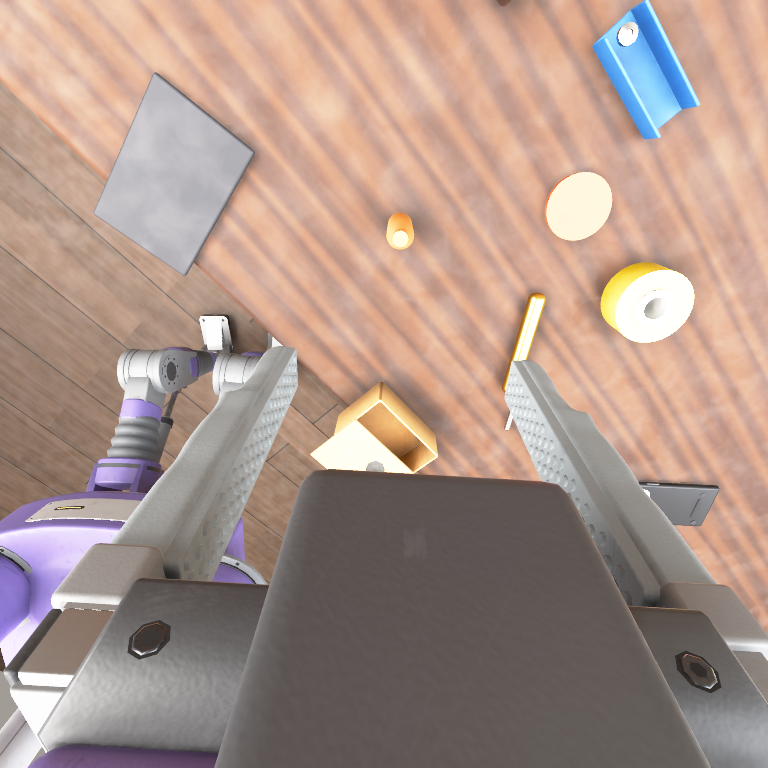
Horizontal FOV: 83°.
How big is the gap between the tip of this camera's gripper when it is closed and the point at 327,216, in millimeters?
353

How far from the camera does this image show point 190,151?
43.7 centimetres

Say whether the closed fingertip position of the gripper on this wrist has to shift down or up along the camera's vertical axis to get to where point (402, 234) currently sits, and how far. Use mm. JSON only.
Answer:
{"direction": "up", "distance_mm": 128}

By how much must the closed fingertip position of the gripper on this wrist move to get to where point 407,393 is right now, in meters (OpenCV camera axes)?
(0.023, 0.016, 0.395)

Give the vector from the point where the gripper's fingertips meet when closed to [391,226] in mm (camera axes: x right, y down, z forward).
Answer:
(0, -141, 233)

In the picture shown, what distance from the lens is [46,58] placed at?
0.41 m

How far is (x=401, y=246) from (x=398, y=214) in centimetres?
7.6

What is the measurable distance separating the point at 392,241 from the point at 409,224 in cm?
2.2

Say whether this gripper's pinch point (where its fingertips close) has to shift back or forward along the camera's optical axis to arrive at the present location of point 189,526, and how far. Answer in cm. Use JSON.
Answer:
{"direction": "back", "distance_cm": 8.5}

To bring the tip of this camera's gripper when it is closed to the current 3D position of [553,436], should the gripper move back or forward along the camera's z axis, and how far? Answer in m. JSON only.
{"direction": "back", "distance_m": 0.048}

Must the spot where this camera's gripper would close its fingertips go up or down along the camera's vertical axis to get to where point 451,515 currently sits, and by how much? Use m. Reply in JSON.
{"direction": "down", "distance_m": 0.018}

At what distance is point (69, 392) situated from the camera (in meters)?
1.45

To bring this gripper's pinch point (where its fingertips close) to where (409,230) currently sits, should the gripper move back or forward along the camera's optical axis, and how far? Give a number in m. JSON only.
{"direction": "forward", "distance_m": 0.232}

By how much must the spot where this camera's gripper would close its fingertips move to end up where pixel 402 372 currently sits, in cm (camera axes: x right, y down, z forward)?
(1.6, -1.0, 38.1)

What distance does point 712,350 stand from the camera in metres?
0.53

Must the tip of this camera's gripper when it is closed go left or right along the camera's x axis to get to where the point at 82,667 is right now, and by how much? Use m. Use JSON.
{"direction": "left", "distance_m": 0.042}

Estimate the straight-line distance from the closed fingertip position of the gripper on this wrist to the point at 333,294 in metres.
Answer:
0.36

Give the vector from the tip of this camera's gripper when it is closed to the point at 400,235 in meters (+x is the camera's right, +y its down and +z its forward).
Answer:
(0.007, -0.128, 0.218)

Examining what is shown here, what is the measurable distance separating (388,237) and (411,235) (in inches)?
0.84

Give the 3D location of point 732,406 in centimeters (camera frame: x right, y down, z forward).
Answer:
(44.7, 2.9, 55.9)
